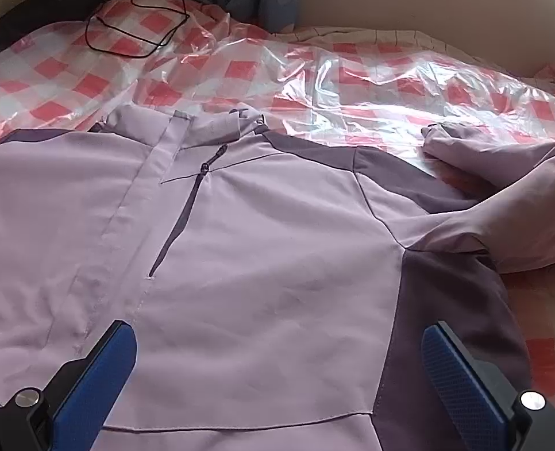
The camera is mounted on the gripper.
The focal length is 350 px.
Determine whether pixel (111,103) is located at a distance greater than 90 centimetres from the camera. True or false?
False
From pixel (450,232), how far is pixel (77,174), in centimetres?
Close to 32.4 centimetres.
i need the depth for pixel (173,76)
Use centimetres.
Somewhere near 57.1 centimetres.
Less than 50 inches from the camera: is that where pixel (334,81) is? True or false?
True
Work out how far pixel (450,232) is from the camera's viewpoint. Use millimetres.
195 millimetres, roughly.
